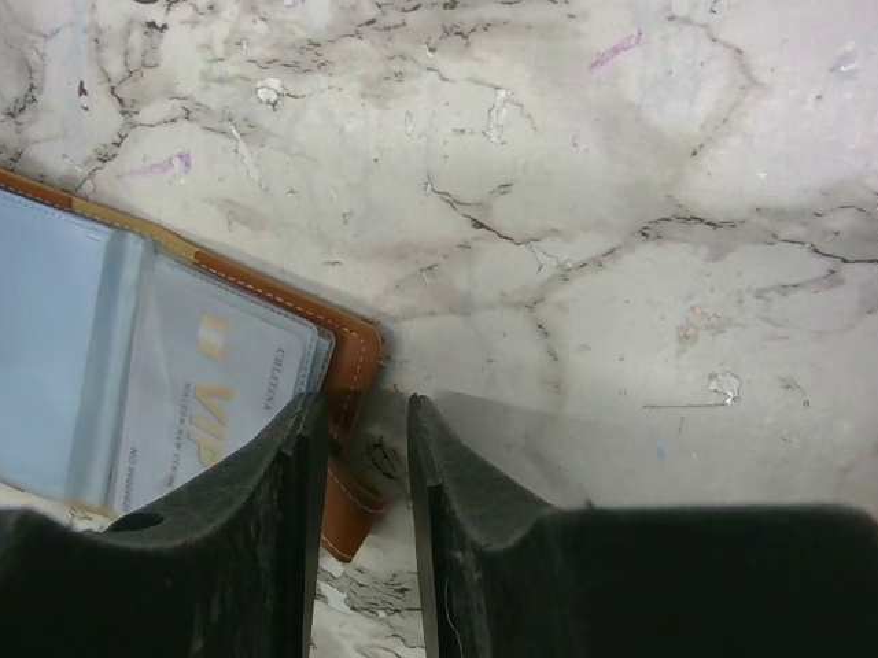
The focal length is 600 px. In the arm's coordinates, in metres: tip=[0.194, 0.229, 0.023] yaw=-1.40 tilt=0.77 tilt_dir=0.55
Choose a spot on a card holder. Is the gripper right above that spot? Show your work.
Card holder: at (102, 352)
Going straight down, the gripper lands at: (382, 395)
Gap right in the image ~ -0.086 m
Gap up in the image ~ 0.008 m
Image right, in the arm's axes = (cos(yaw), sin(yaw)) = (cos(-1.40), sin(-1.40)) = (0.170, -0.985)
Image up, in the arm's axes = (-sin(yaw), cos(yaw)) = (0.985, 0.170)
Move = gap right * image right + gap up * image up = -0.086 * (0.170, -0.985) + 0.008 * (0.985, 0.170) = (-0.007, 0.086) m
Target = tip + move = (0.194, 0.229) + (-0.007, 0.086) = (0.187, 0.315) m
Length of the move = sqrt((-0.007)**2 + 0.086**2) = 0.086 m
Lined up (within 0.02 m)? 0.086 >= 0.02, so no
